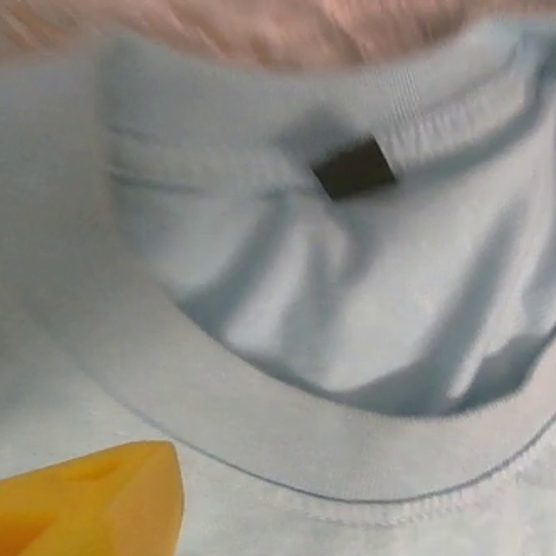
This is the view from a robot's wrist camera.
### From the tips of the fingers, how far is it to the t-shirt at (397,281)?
approx. 6.8 cm

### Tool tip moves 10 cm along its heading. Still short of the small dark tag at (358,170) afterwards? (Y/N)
N

